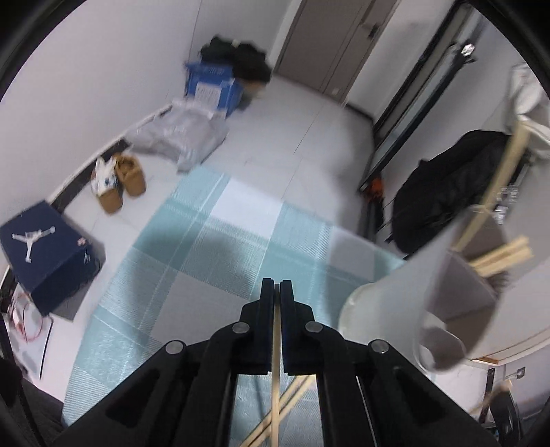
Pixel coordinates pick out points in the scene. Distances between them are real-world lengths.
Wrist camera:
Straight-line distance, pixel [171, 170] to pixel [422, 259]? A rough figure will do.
roughly 894 millimetres
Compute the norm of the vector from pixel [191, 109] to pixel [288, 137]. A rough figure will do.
roughly 583 millimetres
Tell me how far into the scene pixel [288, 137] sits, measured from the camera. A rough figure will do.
roughly 1168 millimetres
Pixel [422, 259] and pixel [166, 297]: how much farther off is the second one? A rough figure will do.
roughly 59 millimetres
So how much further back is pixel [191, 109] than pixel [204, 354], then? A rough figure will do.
roughly 792 millimetres
